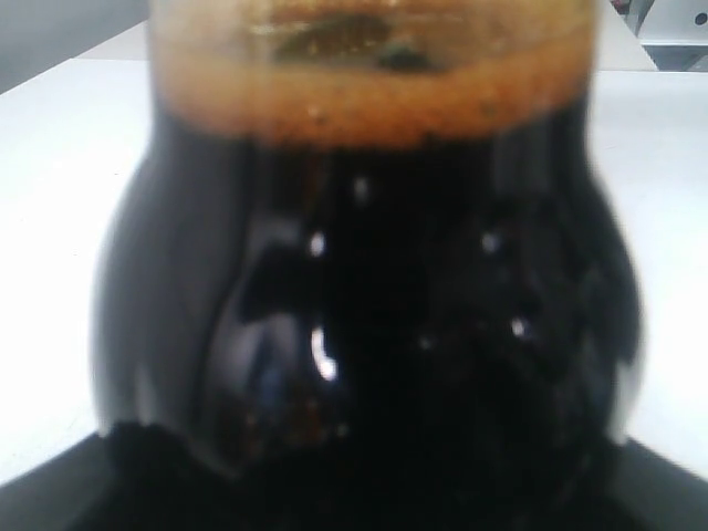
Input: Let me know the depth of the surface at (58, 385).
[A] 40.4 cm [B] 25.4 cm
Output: [B]
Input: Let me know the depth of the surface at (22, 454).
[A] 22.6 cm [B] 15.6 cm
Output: [A]
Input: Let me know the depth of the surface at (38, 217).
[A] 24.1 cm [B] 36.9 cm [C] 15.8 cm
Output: [B]
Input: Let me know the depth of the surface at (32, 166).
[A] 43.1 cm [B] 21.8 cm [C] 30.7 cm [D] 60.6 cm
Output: [A]
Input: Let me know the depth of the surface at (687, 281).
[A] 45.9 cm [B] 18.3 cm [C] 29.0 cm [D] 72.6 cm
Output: [C]
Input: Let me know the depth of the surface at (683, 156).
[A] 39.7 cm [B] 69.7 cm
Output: [A]
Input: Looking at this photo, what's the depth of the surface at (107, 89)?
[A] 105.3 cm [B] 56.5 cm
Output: [B]
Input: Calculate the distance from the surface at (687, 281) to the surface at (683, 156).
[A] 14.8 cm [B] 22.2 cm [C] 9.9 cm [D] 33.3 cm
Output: [A]
